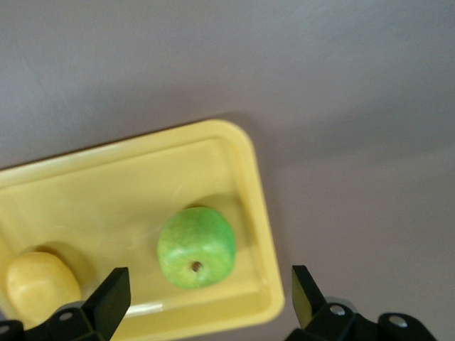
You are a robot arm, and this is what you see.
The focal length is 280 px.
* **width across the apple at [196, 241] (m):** 0.075
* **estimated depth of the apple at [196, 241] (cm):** 25.8
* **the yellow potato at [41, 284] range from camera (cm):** 29.8
